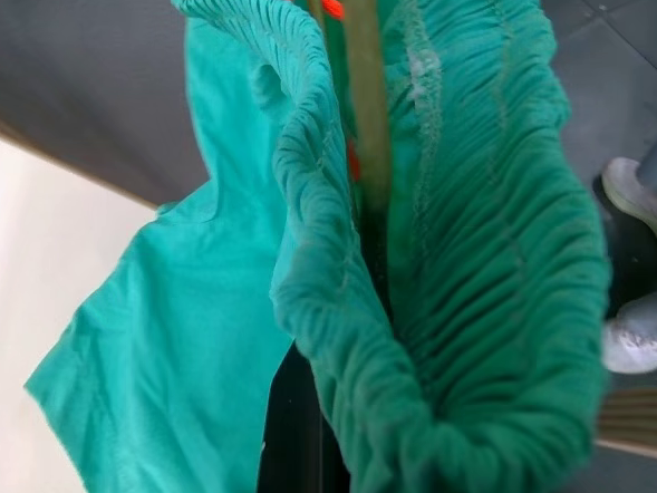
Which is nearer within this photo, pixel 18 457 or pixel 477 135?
pixel 477 135

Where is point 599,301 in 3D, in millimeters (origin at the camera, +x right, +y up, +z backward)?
(46, -9, -76)

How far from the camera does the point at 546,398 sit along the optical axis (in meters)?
0.07

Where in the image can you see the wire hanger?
[365, 112]

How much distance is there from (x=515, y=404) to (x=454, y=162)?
4.4cm

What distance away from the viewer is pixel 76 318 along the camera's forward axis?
0.22 m

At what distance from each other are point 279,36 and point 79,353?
0.19 metres

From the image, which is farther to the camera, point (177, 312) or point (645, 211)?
point (645, 211)

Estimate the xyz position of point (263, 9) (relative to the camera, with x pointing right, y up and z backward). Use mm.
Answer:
(-13, 50, -91)

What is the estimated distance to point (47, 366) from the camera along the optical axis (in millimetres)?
210

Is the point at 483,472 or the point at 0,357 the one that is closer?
the point at 483,472

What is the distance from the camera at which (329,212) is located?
6.5cm

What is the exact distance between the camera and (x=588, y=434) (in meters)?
0.07

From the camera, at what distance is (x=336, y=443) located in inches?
2.56

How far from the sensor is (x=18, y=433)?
0.25 metres

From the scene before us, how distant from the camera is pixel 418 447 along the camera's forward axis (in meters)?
0.06

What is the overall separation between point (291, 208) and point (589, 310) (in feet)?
0.17

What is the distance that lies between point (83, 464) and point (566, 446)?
212mm
